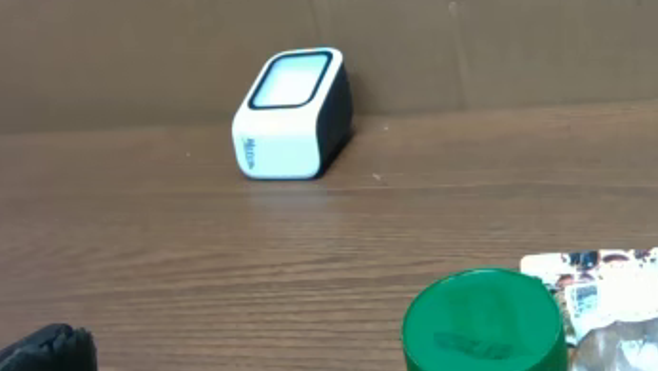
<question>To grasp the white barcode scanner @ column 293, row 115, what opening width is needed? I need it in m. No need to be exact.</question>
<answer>It's about 0.11 m across.</answer>
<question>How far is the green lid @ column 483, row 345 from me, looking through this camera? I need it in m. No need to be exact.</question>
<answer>Depth: 0.23 m.</answer>
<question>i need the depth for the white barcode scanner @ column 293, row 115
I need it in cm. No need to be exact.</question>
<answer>It's about 57 cm away.</answer>
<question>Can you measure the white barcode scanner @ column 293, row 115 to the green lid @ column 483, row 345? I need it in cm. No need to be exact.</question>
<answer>About 37 cm apart.</answer>
